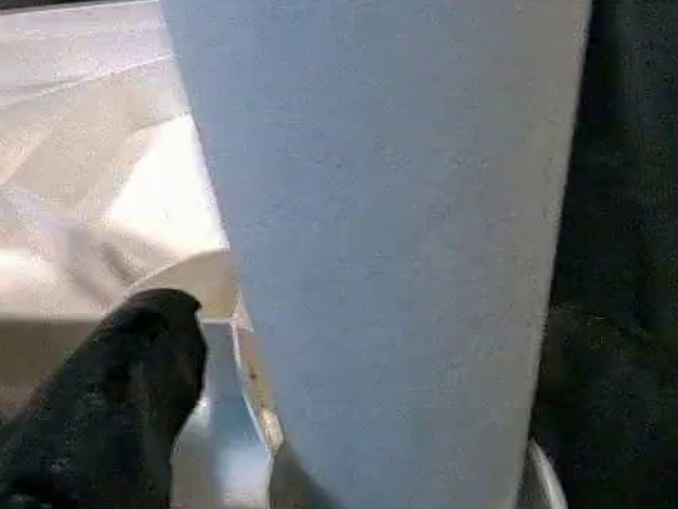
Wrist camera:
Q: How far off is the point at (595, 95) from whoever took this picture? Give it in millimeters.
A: Approximately 301 millimeters
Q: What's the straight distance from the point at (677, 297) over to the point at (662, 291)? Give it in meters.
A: Approximately 0.005 meters
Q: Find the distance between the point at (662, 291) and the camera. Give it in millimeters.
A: Approximately 195 millimeters
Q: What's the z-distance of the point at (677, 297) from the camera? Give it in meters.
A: Approximately 0.192 meters
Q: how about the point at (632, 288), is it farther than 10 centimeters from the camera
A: Yes
